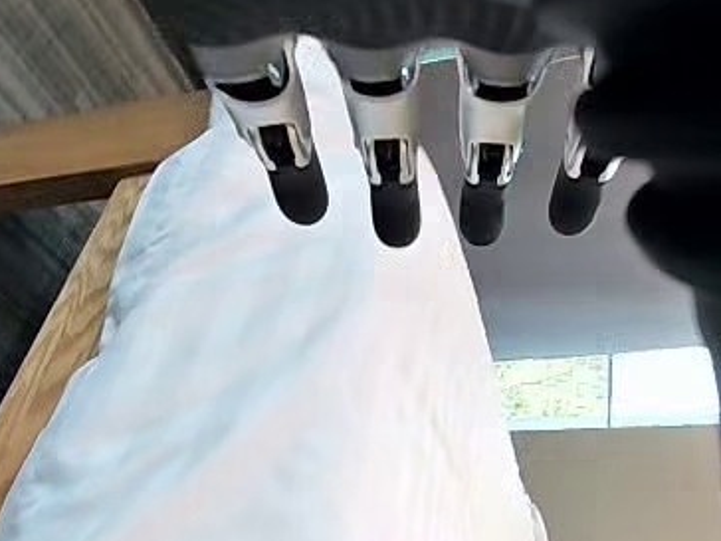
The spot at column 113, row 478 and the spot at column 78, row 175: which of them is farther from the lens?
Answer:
spot at column 78, row 175
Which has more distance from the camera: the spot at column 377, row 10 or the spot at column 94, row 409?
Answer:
spot at column 94, row 409
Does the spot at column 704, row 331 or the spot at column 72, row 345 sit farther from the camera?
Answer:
spot at column 72, row 345
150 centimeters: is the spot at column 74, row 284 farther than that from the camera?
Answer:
no
